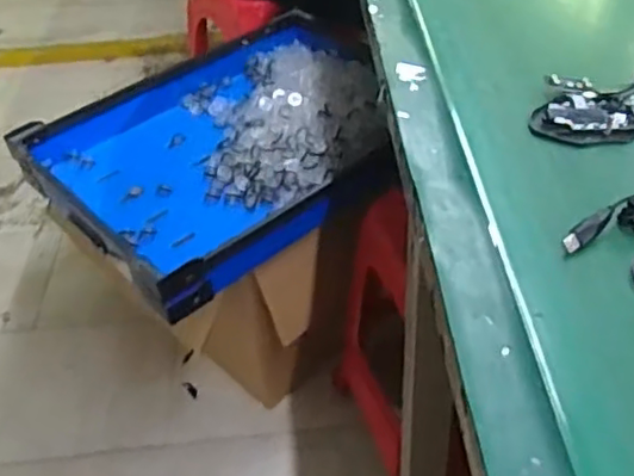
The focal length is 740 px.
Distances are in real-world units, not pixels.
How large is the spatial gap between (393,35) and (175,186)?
512mm

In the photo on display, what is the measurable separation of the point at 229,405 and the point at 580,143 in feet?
2.882

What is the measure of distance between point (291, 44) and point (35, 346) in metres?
0.765

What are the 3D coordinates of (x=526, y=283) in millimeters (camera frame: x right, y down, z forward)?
(160, 34, 560)

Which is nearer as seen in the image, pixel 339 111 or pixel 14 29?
pixel 339 111

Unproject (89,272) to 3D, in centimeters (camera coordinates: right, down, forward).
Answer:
(-47.6, 7.0, 158.7)

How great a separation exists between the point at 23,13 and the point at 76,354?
1.400 metres

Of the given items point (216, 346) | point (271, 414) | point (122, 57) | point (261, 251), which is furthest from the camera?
point (122, 57)

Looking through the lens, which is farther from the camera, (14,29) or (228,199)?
(14,29)

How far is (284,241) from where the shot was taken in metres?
1.081

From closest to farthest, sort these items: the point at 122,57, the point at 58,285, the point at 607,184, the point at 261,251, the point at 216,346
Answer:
the point at 607,184 → the point at 261,251 → the point at 216,346 → the point at 58,285 → the point at 122,57

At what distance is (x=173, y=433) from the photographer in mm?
1323

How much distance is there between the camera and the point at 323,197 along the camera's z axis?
1076 millimetres

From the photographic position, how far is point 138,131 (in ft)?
4.194

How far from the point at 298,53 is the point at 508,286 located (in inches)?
37.38

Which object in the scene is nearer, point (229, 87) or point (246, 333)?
point (246, 333)

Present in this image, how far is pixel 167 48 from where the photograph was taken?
221.6 cm

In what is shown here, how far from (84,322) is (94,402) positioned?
197 mm

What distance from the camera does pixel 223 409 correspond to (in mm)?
1350

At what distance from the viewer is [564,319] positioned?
1.768 ft

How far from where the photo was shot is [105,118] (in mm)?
1266

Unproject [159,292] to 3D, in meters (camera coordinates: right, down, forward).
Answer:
(-0.198, 0.067, 0.946)

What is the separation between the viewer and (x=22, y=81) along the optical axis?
6.905 feet
